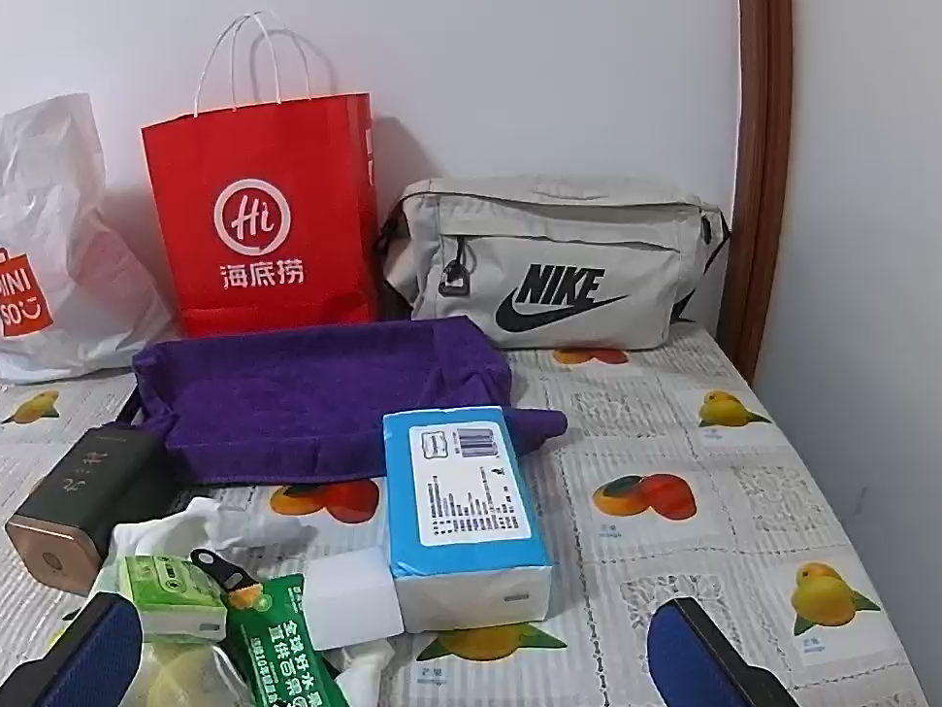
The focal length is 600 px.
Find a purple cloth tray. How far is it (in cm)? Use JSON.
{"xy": [294, 404], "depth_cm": 56.2}
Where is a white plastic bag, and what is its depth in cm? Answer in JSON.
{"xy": [62, 299], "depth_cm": 56.2}
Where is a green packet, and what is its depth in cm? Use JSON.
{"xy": [176, 601], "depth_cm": 29.5}
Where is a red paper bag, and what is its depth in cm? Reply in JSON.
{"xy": [267, 203], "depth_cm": 58.1}
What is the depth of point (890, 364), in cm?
44.8
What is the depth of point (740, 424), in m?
0.50
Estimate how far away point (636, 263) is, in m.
0.58
